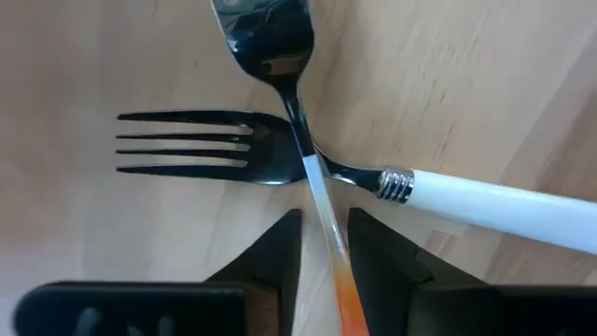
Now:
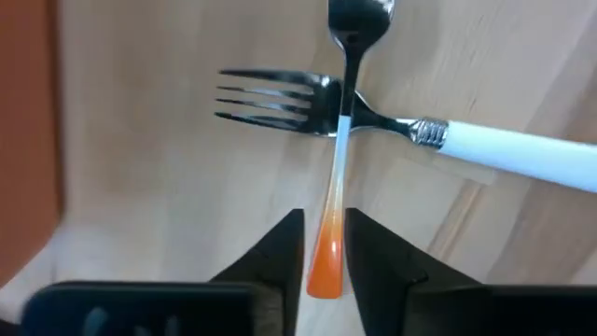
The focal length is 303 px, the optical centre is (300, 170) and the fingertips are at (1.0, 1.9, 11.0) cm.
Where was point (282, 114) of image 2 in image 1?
[214, 161]
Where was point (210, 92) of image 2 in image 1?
[109, 142]
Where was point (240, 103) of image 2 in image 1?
[152, 152]
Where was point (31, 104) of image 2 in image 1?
out of view
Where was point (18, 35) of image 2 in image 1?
out of view
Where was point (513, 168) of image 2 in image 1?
[488, 223]
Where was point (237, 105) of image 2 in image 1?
[149, 155]
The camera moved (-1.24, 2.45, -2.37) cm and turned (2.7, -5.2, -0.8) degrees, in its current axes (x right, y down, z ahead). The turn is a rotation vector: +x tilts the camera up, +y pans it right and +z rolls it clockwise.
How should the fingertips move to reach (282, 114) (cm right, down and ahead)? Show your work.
In image 1: (214, 161)
Lens distortion: small
With the camera's turn undone = (214, 161) rotated by (-2.7, 5.2, 0.8) degrees = (243, 174)
Shift in y = 174 - 114 = 60 px
Pixels from centre = 174 - 170 = 4 px
Depth = (focal length * move down - pixels from centre * move ahead) / shift = (303 * 2.45 - 4 * (-2.37)) / 60 = (742.35 - (-9.48)) / 60 = 751.83 / 60 = 12.5 cm
Right of the camera = (x - centre x) * depth / focal length = (282 - 300) * 12.5 / 303 = -0.7 cm
Down from the camera = (y - centre y) * depth / focal length = (114 - 170) * 12.5 / 303 = -2.3 cm
From the fingertips = (right, down, depth) - fingertips = (-0.7, -2.3, 12.5) - (1.0, 1.9, 11.0) = (-1.7, -4.2, 1.5) cm
Is that point where the fingertips would close? no
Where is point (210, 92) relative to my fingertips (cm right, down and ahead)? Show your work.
In image 1: (109, 142)
Lens distortion: small
With the camera's turn undone = (109, 142) rotated by (-2.7, 5.2, 0.8) degrees = (146, 155)
Shift in x = 146 - 210 = -64 px
Pixels from centre = 146 - 300 = -154 px
Depth = (focal length * move right - pixels from centre * move ahead) / shift = (303 * (-1.24) - (-154) * (-2.37)) / (-64) = (-375.72 - 364.98) / (-64) = -740.7 / (-64) = 11.6 cm
Right of the camera = (x - centre x) * depth / focal length = (210 - 300) * 11.6 / 303 = -3.4 cm
Down from the camera = (y - centre y) * depth / focal length = (92 - 170) * 11.6 / 303 = -3.0 cm
From the fingertips = (right, down, depth) - fingertips = (-3.4, -3.0, 11.6) - (1.0, 1.9, 11.0) = (-4.4, -4.9, 0.6) cm
Is that point where the fingertips would close? no
